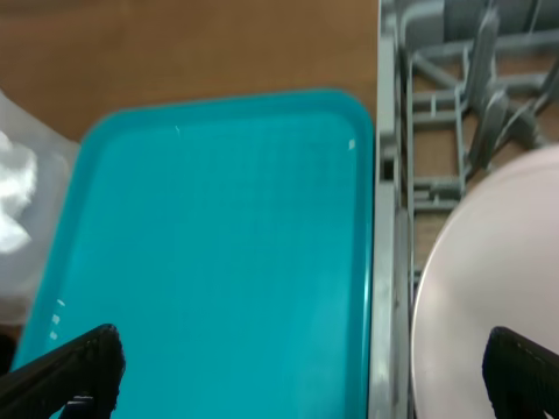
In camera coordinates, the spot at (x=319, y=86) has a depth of 14 inches.
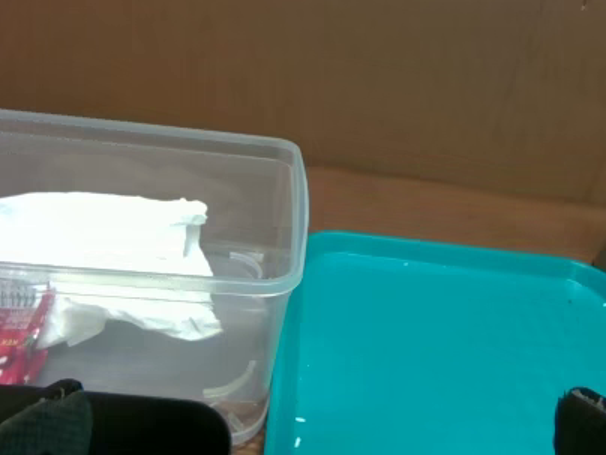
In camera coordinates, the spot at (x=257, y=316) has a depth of 9 inches.
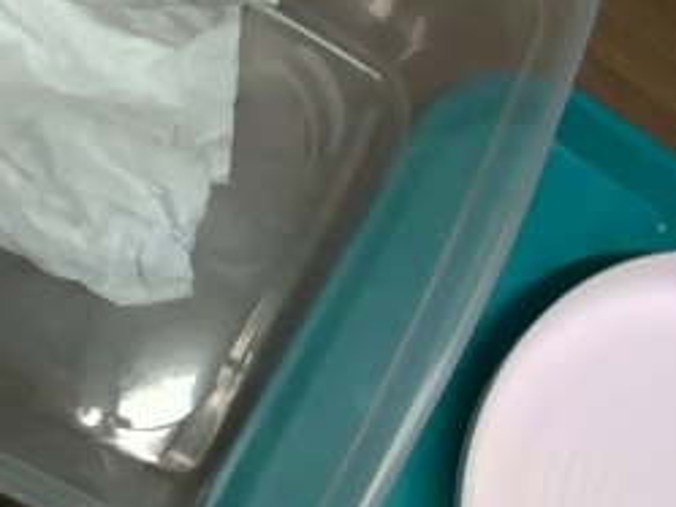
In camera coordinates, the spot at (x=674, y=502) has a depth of 14 inches.
